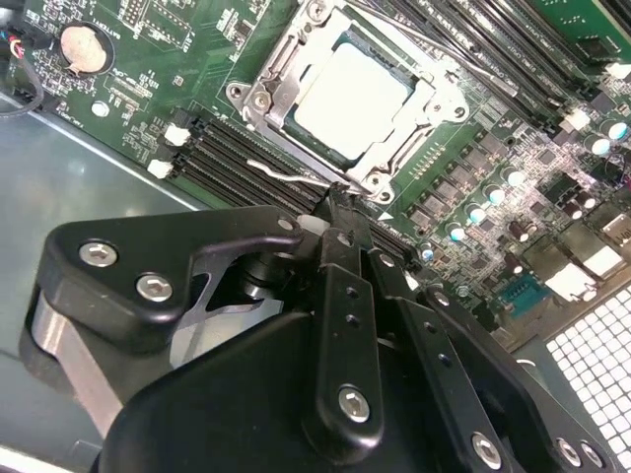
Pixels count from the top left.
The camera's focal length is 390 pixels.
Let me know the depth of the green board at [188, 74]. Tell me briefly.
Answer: Somewhere near 7.3 inches.
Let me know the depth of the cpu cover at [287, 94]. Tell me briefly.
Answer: Somewhere near 7.1 inches.
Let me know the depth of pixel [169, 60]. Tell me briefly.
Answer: Somewhere near 7.2 inches.
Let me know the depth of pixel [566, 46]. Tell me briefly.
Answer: Somewhere near 6.8 inches.
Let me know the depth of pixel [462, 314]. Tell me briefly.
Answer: Somewhere near 4.4 inches.
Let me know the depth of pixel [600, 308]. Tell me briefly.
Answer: Somewhere near 7.9 inches.
